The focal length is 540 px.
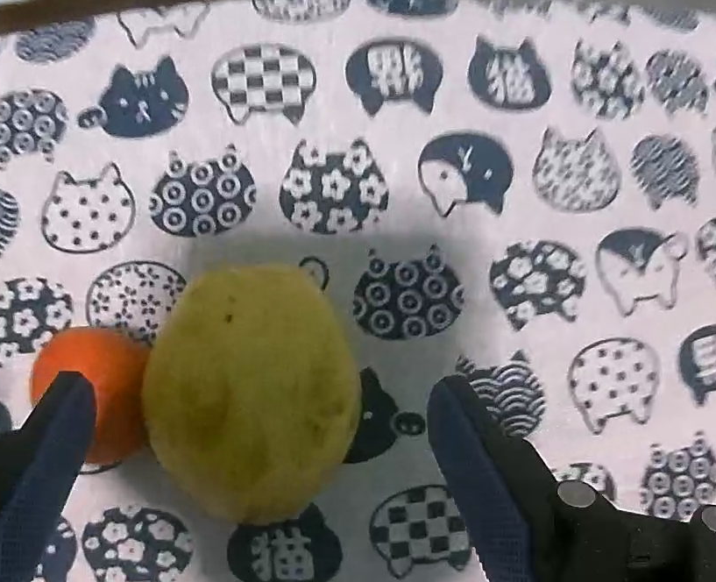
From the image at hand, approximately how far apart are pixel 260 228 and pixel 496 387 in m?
0.106

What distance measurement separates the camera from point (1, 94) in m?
0.187

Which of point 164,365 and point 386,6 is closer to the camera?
point 164,365

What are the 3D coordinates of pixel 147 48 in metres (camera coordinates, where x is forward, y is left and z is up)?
(0.196, 0.085, 0.101)

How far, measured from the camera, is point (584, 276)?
20.6cm

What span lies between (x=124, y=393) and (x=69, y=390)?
0.171 ft

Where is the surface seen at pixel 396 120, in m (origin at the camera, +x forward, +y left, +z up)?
(0.205, -0.016, 0.066)

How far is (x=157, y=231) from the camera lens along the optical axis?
0.637 ft

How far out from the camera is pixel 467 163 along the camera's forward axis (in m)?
0.209

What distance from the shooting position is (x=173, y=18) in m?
0.198

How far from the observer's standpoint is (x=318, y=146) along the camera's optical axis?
7.99 inches

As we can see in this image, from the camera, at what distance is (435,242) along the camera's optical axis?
8.08 inches

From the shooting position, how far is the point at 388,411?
19.0 centimetres

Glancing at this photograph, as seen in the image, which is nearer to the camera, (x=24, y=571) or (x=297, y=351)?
(x=24, y=571)

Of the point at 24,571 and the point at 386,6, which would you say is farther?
the point at 386,6

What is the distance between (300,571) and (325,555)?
0.011 metres

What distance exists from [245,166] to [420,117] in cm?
7.2

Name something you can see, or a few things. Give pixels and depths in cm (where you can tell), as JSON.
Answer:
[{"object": "large yellow-green fruit", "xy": [253, 388], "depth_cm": 12.9}, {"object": "cat-print tablecloth", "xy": [459, 555], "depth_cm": 17.6}, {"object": "small orange", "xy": [102, 384]}]
